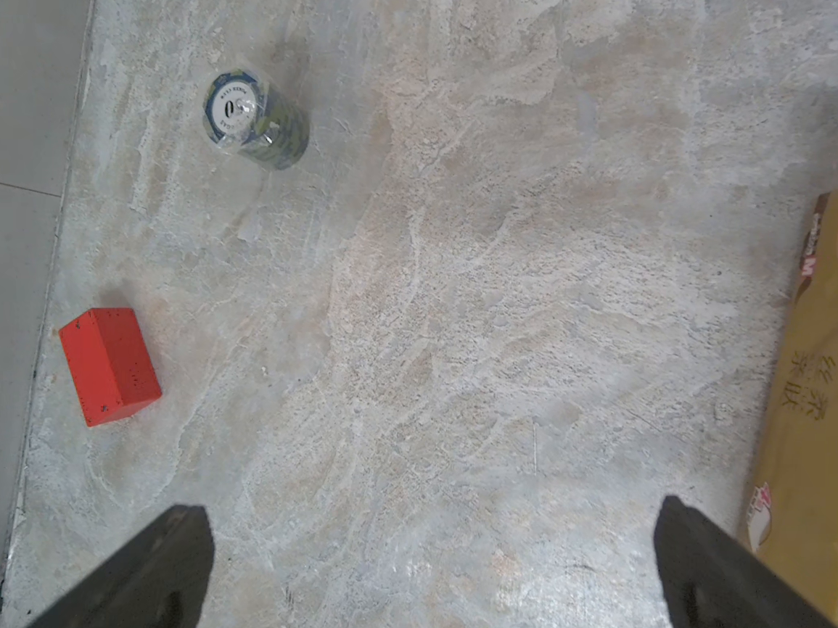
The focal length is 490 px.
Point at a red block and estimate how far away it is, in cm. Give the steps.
Position in the image: (109, 365)
Endpoints: (91, 308), (127, 417)
Span in the image = sqrt((127 - 91)**2 + (417 - 308)**2) = 115 px
Physical span ~ 6.2 cm
Depth = focal length * physical span / span in the image = 490 * 6.2 / 115 = 26.4 cm
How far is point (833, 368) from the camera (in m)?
0.176
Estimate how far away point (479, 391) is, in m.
0.249
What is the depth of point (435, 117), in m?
0.268
